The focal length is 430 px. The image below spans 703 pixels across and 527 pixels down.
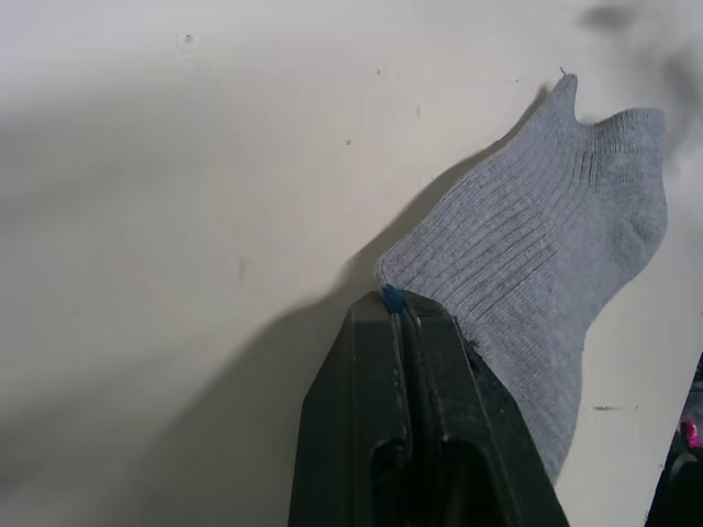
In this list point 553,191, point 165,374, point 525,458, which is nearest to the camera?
point 525,458

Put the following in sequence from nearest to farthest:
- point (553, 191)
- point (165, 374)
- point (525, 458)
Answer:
1. point (525, 458)
2. point (165, 374)
3. point (553, 191)

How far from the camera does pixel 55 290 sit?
0.262 feet

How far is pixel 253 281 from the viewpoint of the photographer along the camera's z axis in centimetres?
10.0

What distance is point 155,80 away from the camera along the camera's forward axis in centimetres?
10.1

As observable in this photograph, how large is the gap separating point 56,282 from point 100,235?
0.01m

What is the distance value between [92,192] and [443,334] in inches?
2.94

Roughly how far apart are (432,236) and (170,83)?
73 mm

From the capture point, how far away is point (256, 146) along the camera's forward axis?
11.0cm

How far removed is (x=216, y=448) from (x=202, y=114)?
7.6cm

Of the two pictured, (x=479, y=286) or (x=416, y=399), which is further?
(x=479, y=286)

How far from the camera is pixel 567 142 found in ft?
0.50

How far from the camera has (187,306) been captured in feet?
0.30

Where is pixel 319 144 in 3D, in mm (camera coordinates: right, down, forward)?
(-9, -32, 119)

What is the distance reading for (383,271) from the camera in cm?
10.2

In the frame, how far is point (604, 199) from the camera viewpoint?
15.9 centimetres

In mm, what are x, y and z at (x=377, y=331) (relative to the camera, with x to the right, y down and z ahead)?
(4, 12, 75)

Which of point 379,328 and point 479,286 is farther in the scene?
point 479,286

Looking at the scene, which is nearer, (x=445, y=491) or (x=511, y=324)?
(x=445, y=491)

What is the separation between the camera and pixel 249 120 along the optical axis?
0.364 feet

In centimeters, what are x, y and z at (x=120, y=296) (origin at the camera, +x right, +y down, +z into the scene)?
(-4.6, 0.7, 8.5)

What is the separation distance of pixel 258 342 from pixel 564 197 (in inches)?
4.20

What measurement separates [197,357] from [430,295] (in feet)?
0.17
